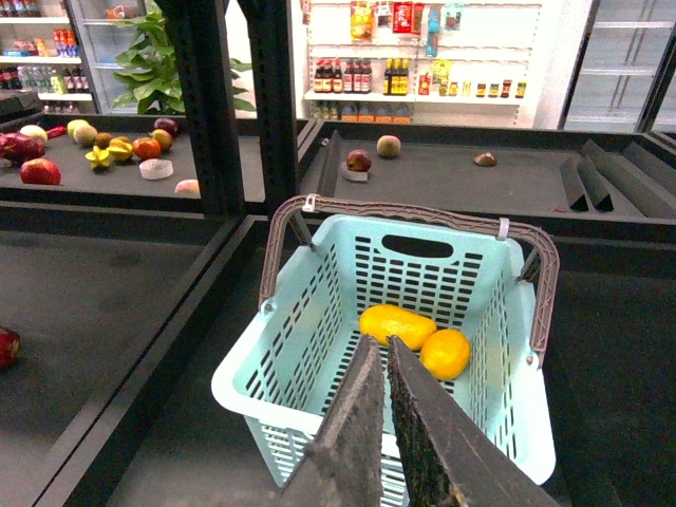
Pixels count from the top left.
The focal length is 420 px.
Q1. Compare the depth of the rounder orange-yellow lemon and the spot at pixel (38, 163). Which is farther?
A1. the spot at pixel (38, 163)

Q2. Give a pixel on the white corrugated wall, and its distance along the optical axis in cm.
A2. no white corrugated wall in this image

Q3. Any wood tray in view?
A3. no

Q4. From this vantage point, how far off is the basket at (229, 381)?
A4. about 37.8 cm

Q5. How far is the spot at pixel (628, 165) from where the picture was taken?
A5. about 140.3 cm

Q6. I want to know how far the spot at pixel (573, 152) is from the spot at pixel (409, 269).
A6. about 122.5 cm

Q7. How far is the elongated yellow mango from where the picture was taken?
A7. about 64.0 cm

